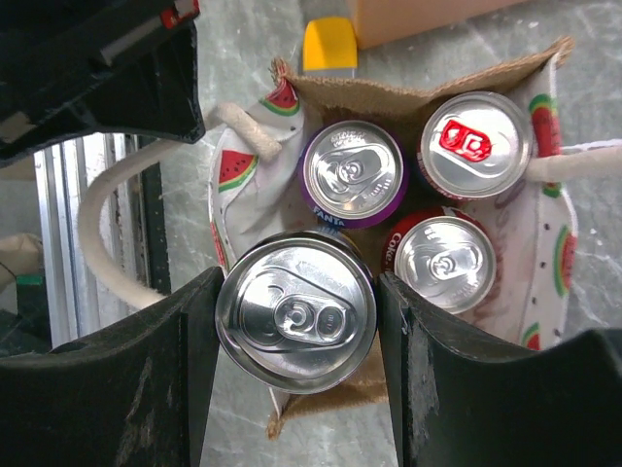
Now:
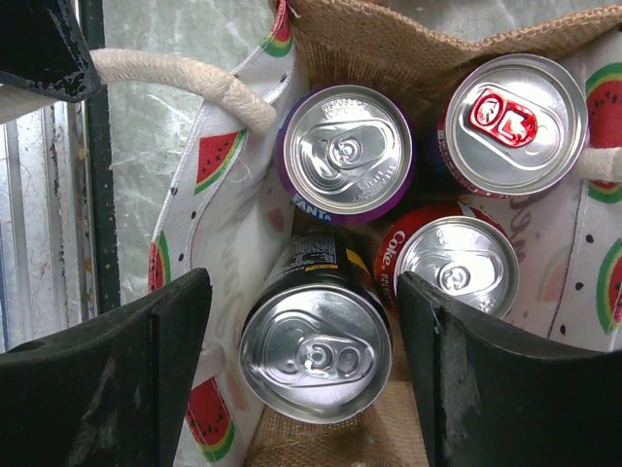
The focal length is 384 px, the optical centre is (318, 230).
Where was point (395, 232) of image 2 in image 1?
[393, 234]
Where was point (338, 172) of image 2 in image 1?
[347, 187]
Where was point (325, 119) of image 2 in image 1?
[333, 147]
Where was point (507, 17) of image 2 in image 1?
[486, 49]
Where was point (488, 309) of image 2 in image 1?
[472, 290]
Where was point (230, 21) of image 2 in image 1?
[254, 71]
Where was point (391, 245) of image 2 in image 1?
[391, 245]
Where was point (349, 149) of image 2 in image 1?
[354, 168]
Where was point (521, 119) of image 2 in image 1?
[479, 139]
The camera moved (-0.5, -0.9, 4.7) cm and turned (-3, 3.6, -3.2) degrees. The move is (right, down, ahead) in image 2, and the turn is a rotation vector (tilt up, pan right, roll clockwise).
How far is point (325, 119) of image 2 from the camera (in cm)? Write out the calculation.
Same point in image 1: (333, 147)
Lens distortion: small
With the camera's turn undone = (333, 147) rotated by (3, -3.6, 3.2) degrees = (314, 126)
Parallax in x = 314 − 325 = -11 px
Pixels from centre = 314 − 318 = -4 px
Depth = (focal length × move right − pixels from centre × move ahead) ÷ parallax = (384 × (-0.5) − (-4) × 4.7) ÷ (-11) = (-192 − (-18.8)) ÷ (-11) = -173.2 ÷ (-11) = 15.7 cm
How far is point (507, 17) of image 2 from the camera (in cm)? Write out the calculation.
Same point in image 1: (486, 49)
Lens distortion: small
With the camera's turn undone = (486, 49) rotated by (3, -3.6, 3.2) degrees = (472, 38)
Parallax in x = 472 − 507 = -35 px
Pixels from centre = 472 − 318 = 154 px
Depth = (focal length × move right − pixels from centre × move ahead) ÷ parallax = (384 × (-0.5) − 154 × 4.7) ÷ (-35) = (-192 − 723.8) ÷ (-35) = -915.8 ÷ (-35) = 26.2 cm
